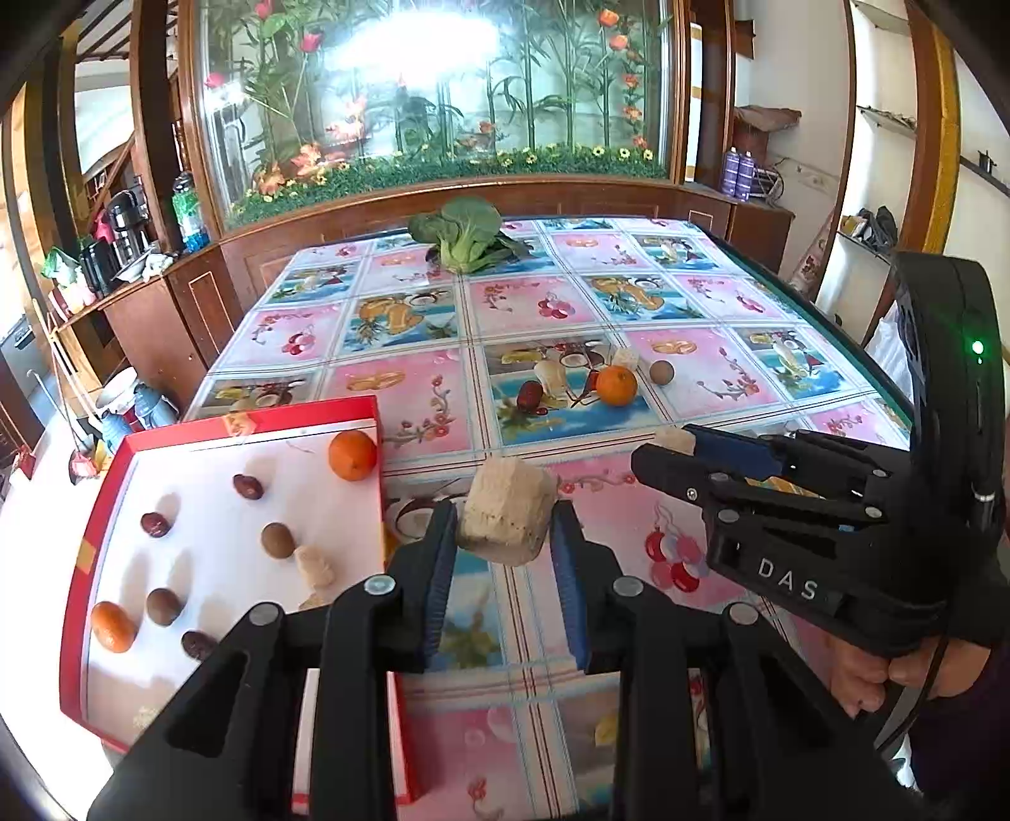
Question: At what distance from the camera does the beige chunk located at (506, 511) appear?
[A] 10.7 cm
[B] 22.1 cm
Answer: [A] 10.7 cm

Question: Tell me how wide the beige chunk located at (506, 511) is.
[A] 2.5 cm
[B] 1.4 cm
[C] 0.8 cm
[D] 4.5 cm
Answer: [A] 2.5 cm

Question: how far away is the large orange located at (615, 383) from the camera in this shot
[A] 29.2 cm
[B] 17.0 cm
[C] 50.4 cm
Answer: [A] 29.2 cm

